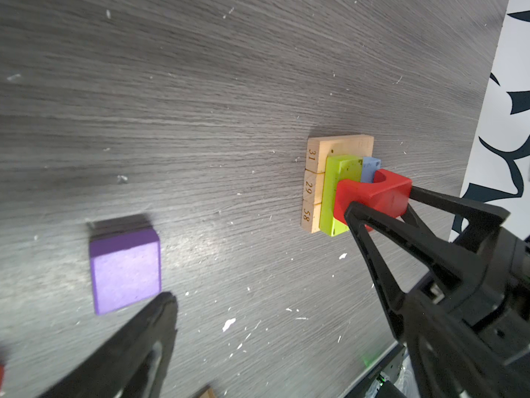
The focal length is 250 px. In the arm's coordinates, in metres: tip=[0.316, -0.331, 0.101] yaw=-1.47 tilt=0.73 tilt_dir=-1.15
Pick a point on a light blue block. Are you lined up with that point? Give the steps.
Light blue block: pixel (371, 163)
Where the gripper would land, going straight down: (197, 223)
Gap right in the picture: about 0.141 m
Gap up in the picture: about 0.018 m
Picture right, in the arm's axes = (cos(yaw), sin(yaw)) = (cos(-1.47), sin(-1.47)) = (0.101, -0.995)
Picture up, in the arm's axes = (-sin(yaw), cos(yaw)) = (0.995, 0.101)
Move = gap right * picture right + gap up * picture up = 0.141 * (0.101, -0.995) + 0.018 * (0.995, 0.101) = (0.032, -0.138) m
Target = tip + move = (0.316, -0.331) + (0.032, -0.138) = (0.348, -0.469) m
Length of the move = sqrt(0.032^2 + (-0.138)^2) = 0.142 m
Lined up (within 0.02 m)? 0.142 >= 0.02, so no
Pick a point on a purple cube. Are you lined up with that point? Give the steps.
Purple cube: pixel (125, 266)
Where the gripper would land, going straight down: (197, 223)
Gap right in the picture: about -0.041 m
Gap up in the picture: about -0.002 m
Picture right, in the arm's axes = (cos(yaw), sin(yaw)) = (cos(-1.47), sin(-1.47)) = (0.101, -0.995)
Picture up, in the arm's axes = (-sin(yaw), cos(yaw)) = (0.995, 0.101)
Move = gap right * picture right + gap up * picture up = -0.041 * (0.101, -0.995) + (-0.002) * (0.995, 0.101) = (-0.006, 0.041) m
Target = tip + move = (0.316, -0.331) + (-0.006, 0.041) = (0.310, -0.290) m
Length of the move = sqrt((-0.006)^2 + 0.041^2) = 0.041 m
Lined up (within 0.02 m)? 0.041 >= 0.02, so no
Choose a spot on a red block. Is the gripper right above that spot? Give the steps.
Red block: pixel (384, 195)
Where the gripper would land, going straight down: (197, 223)
Gap right in the picture: about 0.110 m
Gap up in the picture: about 0.008 m
Picture right, in the arm's axes = (cos(yaw), sin(yaw)) = (cos(-1.47), sin(-1.47)) = (0.101, -0.995)
Picture up, in the arm's axes = (-sin(yaw), cos(yaw)) = (0.995, 0.101)
Move = gap right * picture right + gap up * picture up = 0.110 * (0.101, -0.995) + 0.008 * (0.995, 0.101) = (0.019, -0.109) m
Target = tip + move = (0.316, -0.331) + (0.019, -0.109) = (0.335, -0.440) m
Length of the move = sqrt(0.019^2 + (-0.109)^2) = 0.111 m
Lined up (within 0.02 m)? 0.111 >= 0.02, so no
